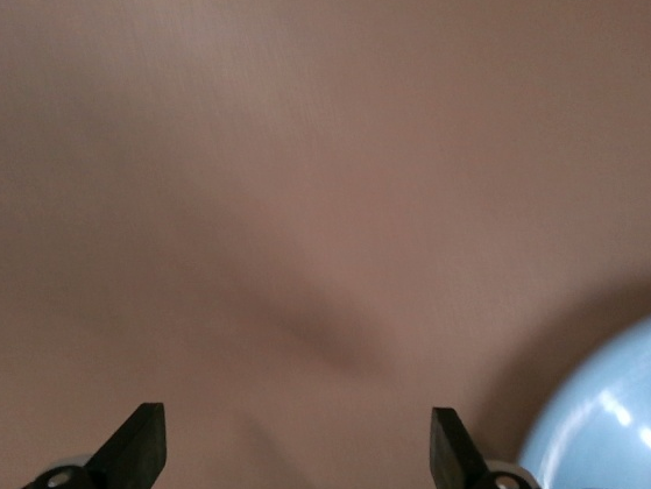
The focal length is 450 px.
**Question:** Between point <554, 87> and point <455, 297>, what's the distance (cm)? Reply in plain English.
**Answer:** As the crow flies, point <554, 87> to point <455, 297> is 10.0 cm.

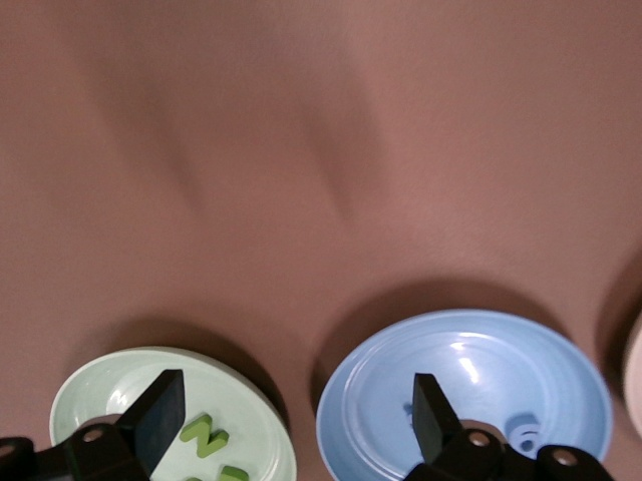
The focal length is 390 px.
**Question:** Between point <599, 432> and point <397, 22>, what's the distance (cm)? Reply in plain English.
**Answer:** As the crow flies, point <599, 432> to point <397, 22> is 29.3 cm.

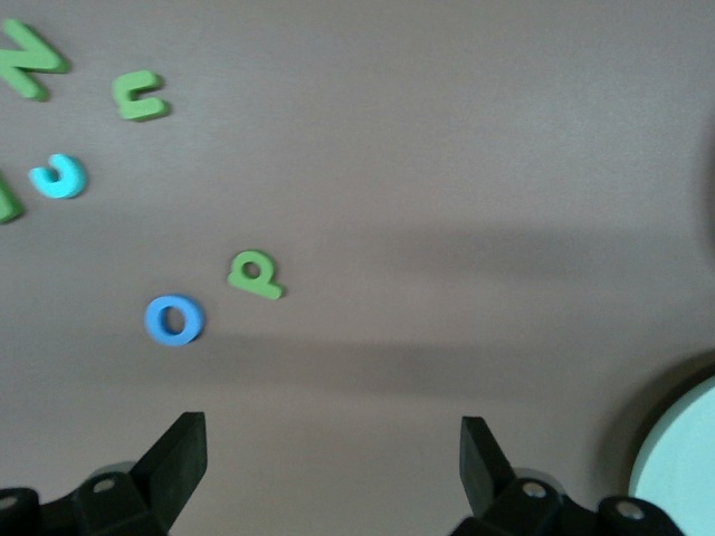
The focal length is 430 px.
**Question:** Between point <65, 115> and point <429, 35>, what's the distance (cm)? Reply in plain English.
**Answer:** As the crow flies, point <65, 115> to point <429, 35> is 21.1 cm.

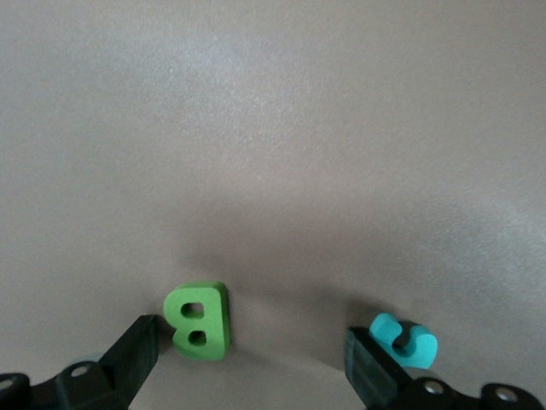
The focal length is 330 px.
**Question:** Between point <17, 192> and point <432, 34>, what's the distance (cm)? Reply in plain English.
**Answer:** As the crow flies, point <17, 192> to point <432, 34> is 18.2 cm.

